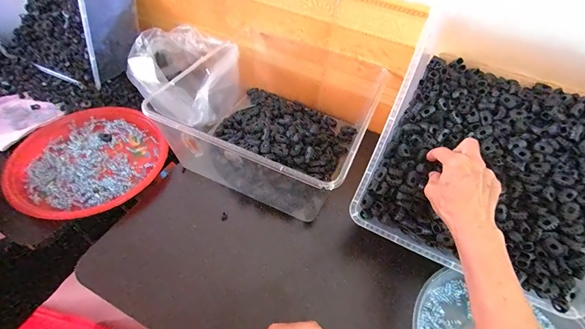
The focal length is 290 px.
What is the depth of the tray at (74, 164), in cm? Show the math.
Edge pixels: (6, 200), (159, 130)
True size ≈ 29.4 cm
Size in the image = √((159 − 6)² + (200 − 130)²) = 168 px
Depth = focal length × true size / size in the image = 290 × 29.4 / 168 = 50.8 cm
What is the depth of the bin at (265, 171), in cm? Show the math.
Edge pixels: (151, 96), (342, 183)
True size ≈ 37.9 cm
Size in the image = √((342 − 151)² + (183 − 96)²) = 210 px
Depth = focal length × true size / size in the image = 290 × 37.9 / 210 = 52.3 cm
